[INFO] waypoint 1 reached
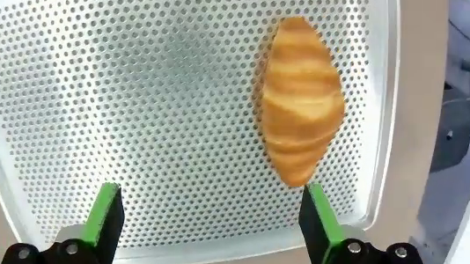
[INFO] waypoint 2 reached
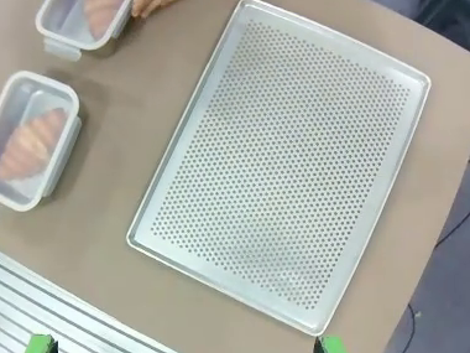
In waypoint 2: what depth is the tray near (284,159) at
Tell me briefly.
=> Somewhere near 60.8 centimeters.
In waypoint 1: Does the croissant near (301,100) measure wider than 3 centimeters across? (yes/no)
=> yes
